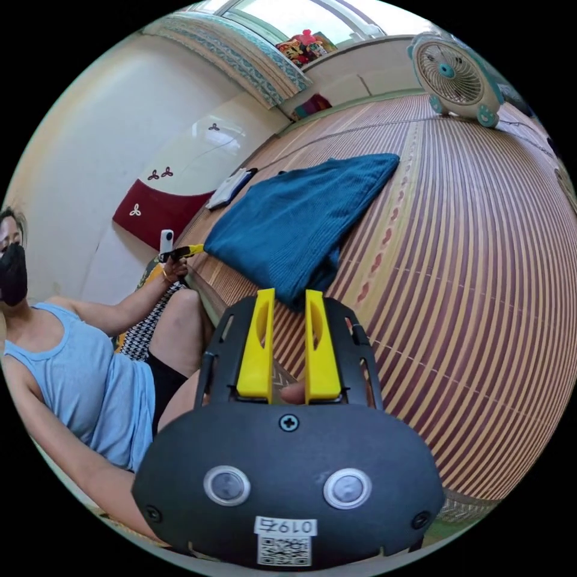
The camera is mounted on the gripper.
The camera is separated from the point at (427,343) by 0.178 meters.
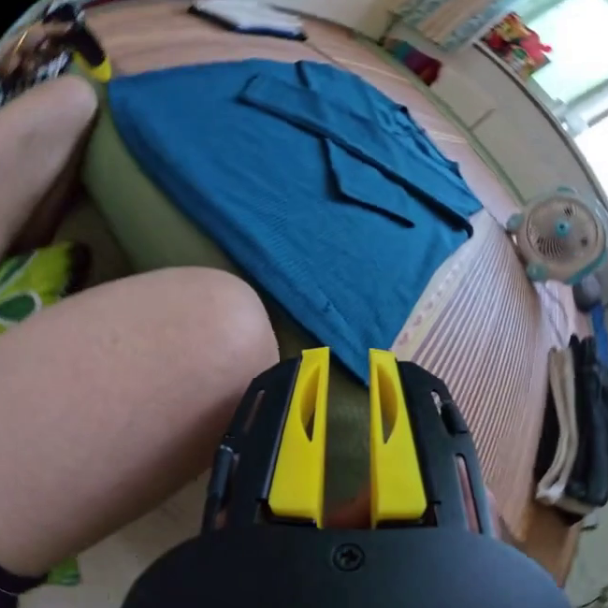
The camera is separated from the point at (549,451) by 0.489 meters.
